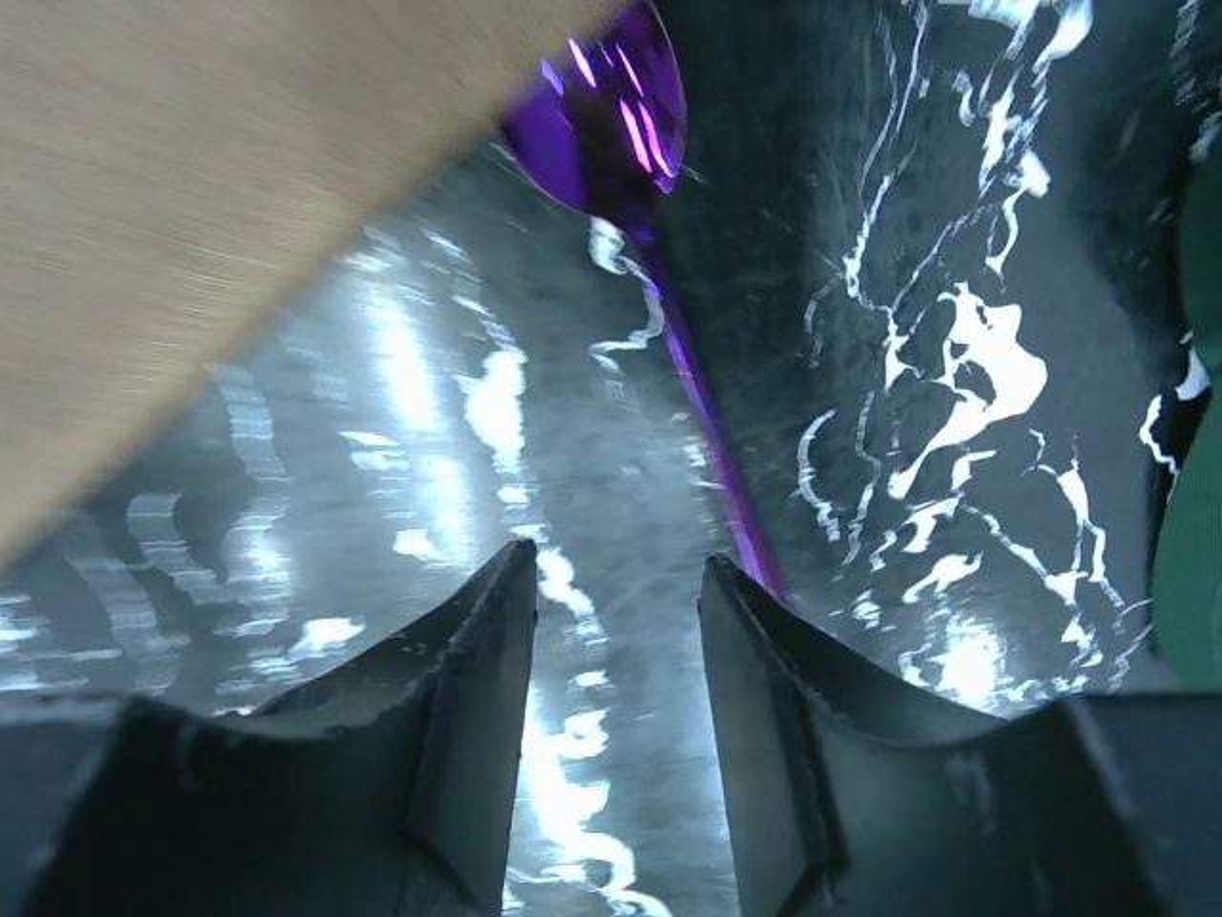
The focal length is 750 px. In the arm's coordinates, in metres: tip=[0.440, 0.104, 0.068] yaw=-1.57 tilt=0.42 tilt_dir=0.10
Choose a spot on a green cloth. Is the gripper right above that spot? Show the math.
Green cloth: at (1190, 539)
Going straight down, the gripper lands at: (621, 445)
Error right in the image: about 0.151 m
Error up in the image: about -0.021 m
Image right, in the arm's axes = (cos(yaw), sin(yaw)) = (cos(-1.57), sin(-1.57)) = (0.001, -1.000)
Image up, in the arm's axes = (-sin(yaw), cos(yaw)) = (1.000, 0.001)
Move = error right * image right + error up * image up = 0.151 * (0.001, -1.000) + (-0.021) * (1.000, 0.001) = (-0.021, -0.151) m
Goal = tip + move = (0.440, 0.104) + (-0.021, -0.151) = (0.419, -0.047) m
Length of the move = sqrt((-0.021)^2 + (-0.151)^2) = 0.152 m
Lined up (within 0.02 m)? 0.152 >= 0.02, so no
